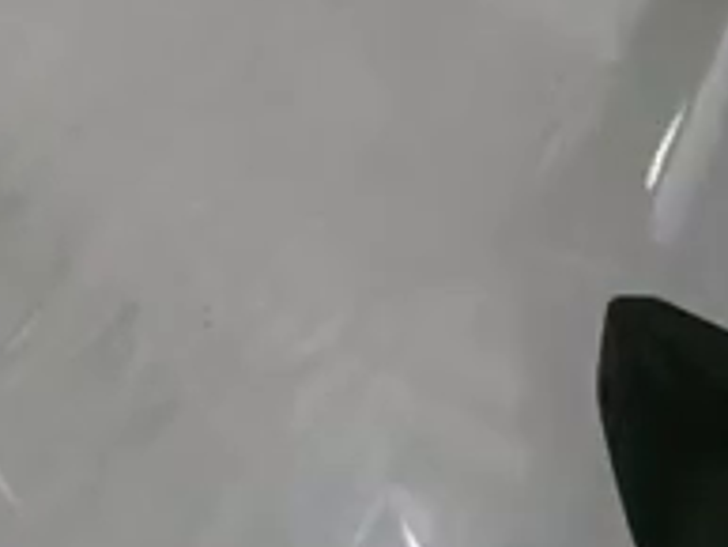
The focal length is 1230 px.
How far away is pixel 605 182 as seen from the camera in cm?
43.1

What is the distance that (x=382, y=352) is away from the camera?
1.240 ft

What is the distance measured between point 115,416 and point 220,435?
0.100ft

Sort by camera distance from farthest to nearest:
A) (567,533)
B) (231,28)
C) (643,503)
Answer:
1. (231,28)
2. (567,533)
3. (643,503)

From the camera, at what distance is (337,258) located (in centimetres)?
39.3

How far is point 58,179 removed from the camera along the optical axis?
0.389 metres

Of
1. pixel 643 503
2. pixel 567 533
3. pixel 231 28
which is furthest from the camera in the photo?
pixel 231 28

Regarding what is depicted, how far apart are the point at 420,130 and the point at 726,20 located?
14.2cm

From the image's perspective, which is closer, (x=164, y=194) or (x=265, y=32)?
(x=164, y=194)

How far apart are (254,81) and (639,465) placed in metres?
0.339

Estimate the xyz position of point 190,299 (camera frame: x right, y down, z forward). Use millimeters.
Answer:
(-54, 8, 375)

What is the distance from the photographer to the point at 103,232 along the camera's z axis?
0.381m

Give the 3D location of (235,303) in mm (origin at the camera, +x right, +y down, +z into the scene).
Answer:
(-40, 9, 377)

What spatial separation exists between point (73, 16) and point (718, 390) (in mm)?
374

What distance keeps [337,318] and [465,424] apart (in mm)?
49

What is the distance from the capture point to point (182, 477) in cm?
34.3

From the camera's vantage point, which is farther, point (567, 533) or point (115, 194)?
point (115, 194)

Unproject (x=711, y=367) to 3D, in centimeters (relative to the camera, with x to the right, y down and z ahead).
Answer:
(2.5, 0.7, 9.6)

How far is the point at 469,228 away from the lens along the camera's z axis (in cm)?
41.0

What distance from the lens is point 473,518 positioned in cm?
35.5

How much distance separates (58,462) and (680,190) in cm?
23.0

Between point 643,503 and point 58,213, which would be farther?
point 58,213

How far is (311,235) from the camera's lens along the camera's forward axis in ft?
1.298
